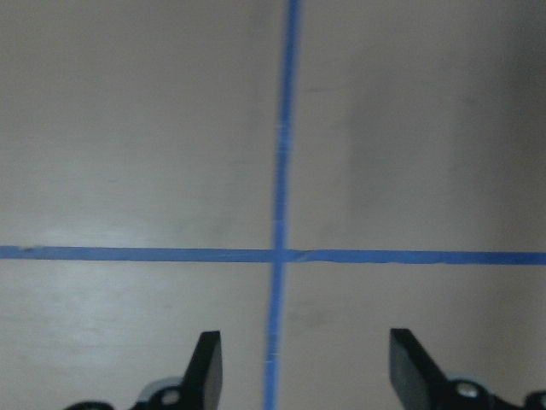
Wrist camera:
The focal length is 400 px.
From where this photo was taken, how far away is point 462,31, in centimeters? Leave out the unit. 27.1
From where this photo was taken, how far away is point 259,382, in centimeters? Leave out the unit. 31.1
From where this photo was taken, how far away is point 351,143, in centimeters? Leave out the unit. 28.3
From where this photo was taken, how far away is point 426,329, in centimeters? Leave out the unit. 30.7
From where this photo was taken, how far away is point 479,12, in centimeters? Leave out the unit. 26.9
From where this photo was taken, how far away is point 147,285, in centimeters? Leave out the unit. 29.7
